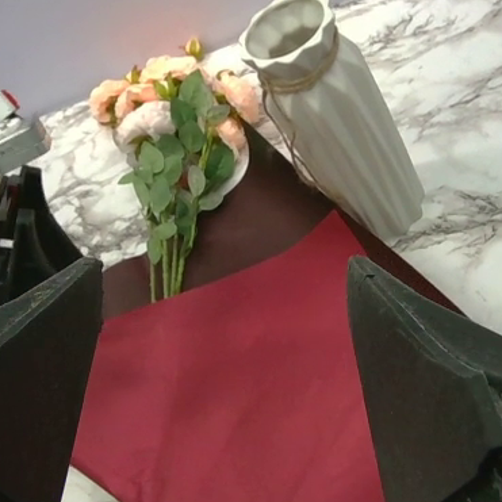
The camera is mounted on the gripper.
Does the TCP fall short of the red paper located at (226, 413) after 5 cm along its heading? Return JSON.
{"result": true}
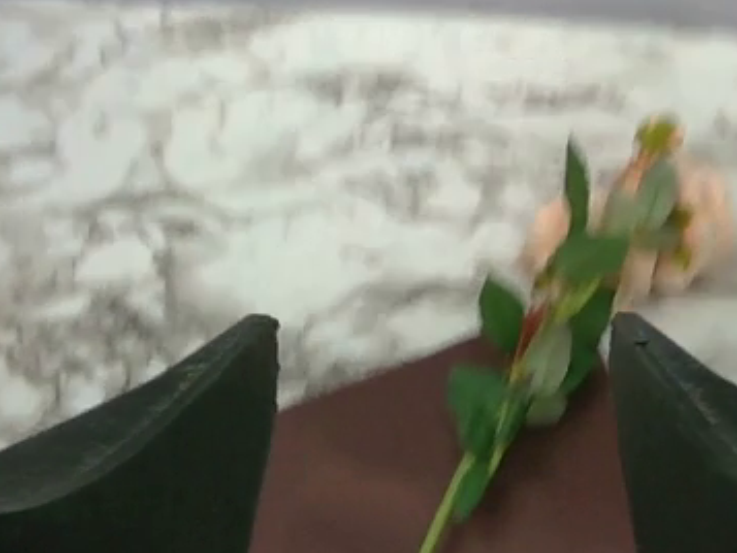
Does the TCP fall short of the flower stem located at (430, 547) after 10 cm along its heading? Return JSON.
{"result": false}
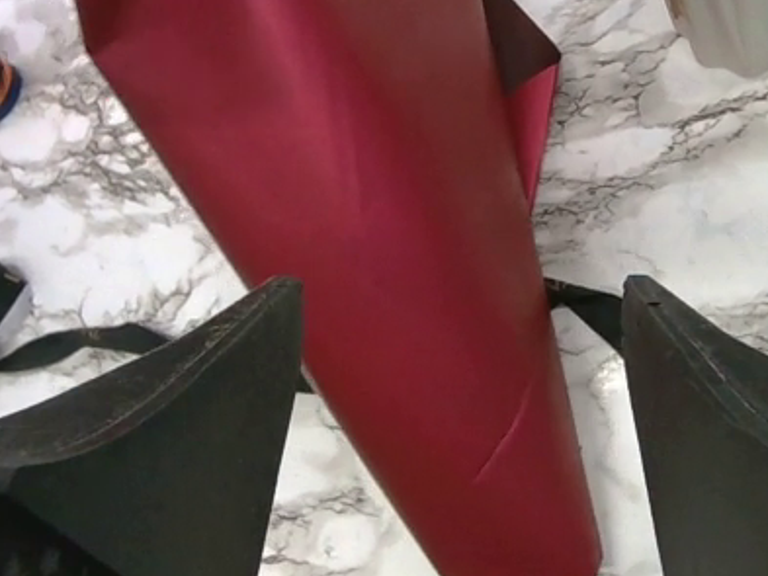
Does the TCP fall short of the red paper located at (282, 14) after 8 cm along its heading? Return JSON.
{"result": true}
